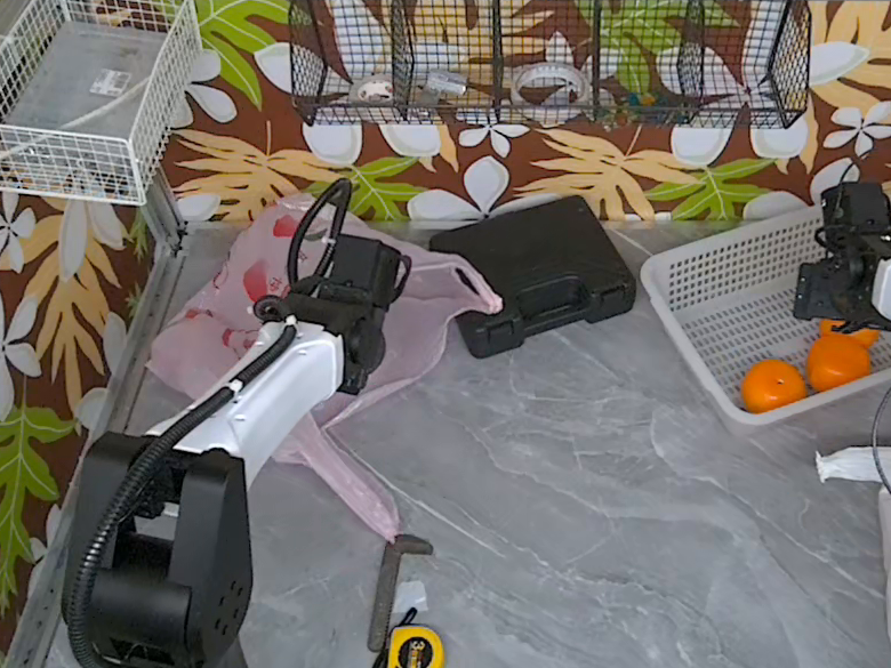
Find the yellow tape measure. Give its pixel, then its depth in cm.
(416, 660), 82.3 cm
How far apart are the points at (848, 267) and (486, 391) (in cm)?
46.8
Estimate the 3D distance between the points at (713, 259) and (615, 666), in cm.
51.0
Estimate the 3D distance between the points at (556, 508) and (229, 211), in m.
0.68
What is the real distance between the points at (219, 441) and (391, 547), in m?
0.43
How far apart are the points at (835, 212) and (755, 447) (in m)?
0.30
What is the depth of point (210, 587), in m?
0.48
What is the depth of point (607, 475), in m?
0.98
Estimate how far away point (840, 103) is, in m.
1.10
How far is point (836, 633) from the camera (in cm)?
87.0
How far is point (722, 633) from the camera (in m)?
0.87
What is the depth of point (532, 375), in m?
1.07
